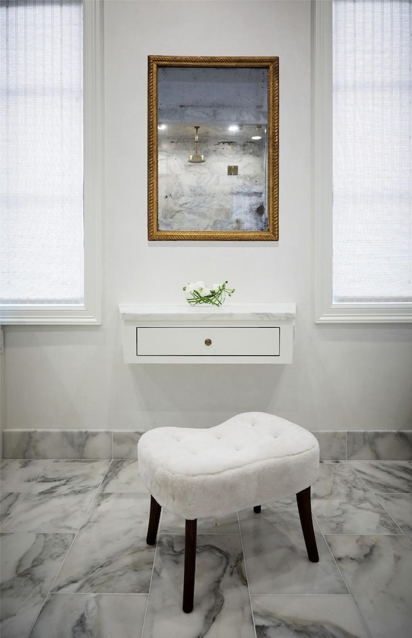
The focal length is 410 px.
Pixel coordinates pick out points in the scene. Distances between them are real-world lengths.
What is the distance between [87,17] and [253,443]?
2.30 m

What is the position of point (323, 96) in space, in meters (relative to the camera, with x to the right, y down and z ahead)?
(0.64, -1.20, 2.24)

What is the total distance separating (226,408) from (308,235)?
1.06m

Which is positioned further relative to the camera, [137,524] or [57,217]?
[57,217]

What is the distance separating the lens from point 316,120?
7.34 ft

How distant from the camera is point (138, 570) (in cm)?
138

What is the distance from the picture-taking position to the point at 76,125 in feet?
7.39

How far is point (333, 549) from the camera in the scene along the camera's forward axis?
1.50 m

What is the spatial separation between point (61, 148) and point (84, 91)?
1.06ft

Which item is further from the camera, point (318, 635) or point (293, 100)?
point (293, 100)

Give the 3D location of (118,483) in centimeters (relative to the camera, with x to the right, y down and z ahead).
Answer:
(-43, 81, 203)

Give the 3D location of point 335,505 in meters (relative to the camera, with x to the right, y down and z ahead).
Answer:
(0.57, 0.82, 1.82)

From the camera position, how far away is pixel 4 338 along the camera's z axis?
2.29 metres

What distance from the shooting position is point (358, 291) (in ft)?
7.65

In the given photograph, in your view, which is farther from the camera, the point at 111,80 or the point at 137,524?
the point at 111,80

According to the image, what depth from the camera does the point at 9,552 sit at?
148cm

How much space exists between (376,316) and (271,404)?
30.0 inches

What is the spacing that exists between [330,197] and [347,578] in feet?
5.84

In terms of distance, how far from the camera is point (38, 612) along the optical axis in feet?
3.93

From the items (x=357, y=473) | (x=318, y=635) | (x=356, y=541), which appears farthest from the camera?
(x=357, y=473)

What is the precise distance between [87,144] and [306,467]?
1.93 meters

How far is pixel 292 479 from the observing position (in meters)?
1.34

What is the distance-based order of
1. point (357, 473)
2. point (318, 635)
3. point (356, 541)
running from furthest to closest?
point (357, 473) > point (356, 541) > point (318, 635)
